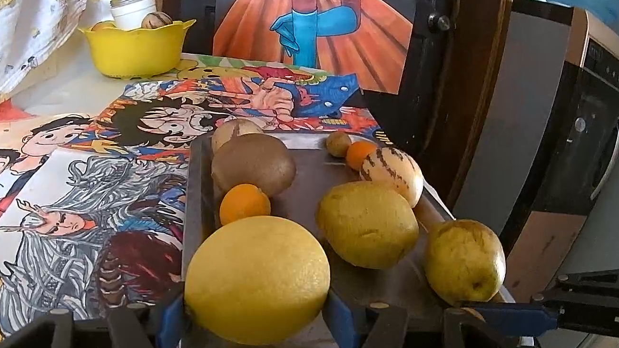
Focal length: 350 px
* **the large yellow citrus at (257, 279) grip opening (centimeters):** 5.3
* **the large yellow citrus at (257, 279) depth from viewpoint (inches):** 4.7
